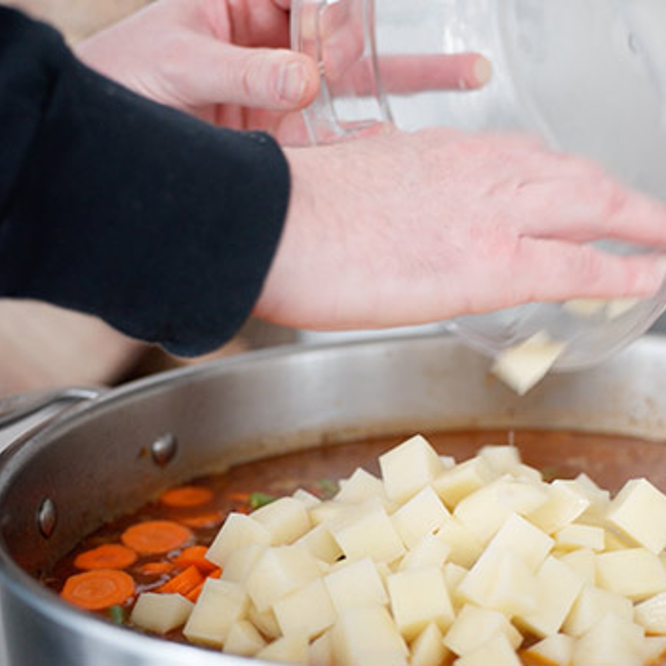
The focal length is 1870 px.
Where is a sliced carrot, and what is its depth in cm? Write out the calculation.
Location: (97, 588)
Edge pixels: (59, 592), (136, 587)
Span in pixels = √((136 − 59)² + (592 − 587)²) = 77 px
Actual span ≈ 2.8 cm
Distance = focal length × actual span / span in pixels = 1870 × 2.8 / 77 = 68.0 cm
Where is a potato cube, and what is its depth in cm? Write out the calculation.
Location: (280, 573)
Edge pixels: (248, 592), (313, 556)
Span in pixels = √((313 − 248)² + (592 − 556)²) = 74 px
Actual span ≈ 2.5 cm
Distance = focal length × actual span / span in pixels = 1870 × 2.5 / 74 = 63.2 cm
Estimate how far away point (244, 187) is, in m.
0.57
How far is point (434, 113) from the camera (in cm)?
78.2
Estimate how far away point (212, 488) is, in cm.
77.6
